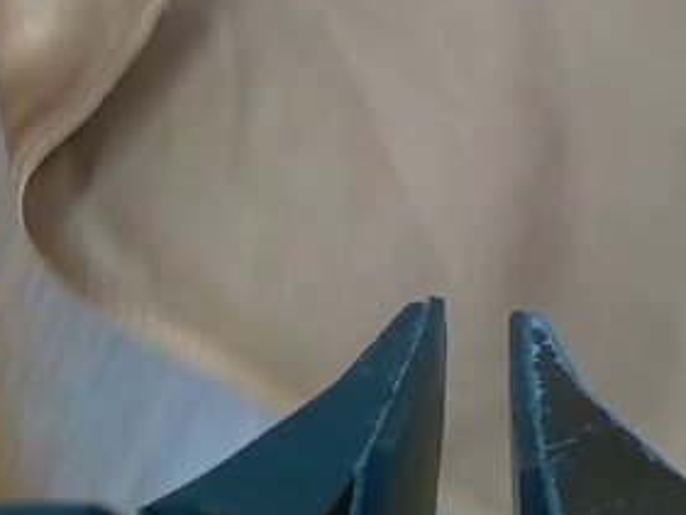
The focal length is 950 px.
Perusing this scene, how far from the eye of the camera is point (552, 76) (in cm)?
21.2

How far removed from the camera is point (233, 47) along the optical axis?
224 mm

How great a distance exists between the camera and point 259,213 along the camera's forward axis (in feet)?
0.735

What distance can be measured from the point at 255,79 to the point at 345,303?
2.18 inches

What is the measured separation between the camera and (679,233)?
0.683 ft

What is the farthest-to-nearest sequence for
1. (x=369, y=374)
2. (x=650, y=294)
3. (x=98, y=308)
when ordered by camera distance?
(x=98, y=308) → (x=650, y=294) → (x=369, y=374)

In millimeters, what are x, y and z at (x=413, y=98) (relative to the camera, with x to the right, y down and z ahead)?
(16, -36, 218)

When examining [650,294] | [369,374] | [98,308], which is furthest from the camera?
[98,308]

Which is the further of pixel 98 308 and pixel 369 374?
pixel 98 308

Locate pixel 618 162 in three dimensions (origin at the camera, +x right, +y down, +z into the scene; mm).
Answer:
(63, -22, 210)

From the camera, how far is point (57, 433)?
23.3 centimetres

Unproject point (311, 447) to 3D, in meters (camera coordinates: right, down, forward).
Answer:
(-0.003, 0.018, 0.093)

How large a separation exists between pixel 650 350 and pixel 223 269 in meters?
0.099

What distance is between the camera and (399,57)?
218mm

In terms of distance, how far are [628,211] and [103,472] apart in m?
0.132

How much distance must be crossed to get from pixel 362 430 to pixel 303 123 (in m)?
0.134

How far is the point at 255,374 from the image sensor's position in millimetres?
225

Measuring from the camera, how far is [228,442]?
22.6 cm

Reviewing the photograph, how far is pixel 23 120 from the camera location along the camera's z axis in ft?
0.760

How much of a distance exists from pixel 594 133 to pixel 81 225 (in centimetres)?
11.9

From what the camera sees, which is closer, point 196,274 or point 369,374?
point 369,374

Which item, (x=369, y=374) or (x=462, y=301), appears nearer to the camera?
(x=369, y=374)

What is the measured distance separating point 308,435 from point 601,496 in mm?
31
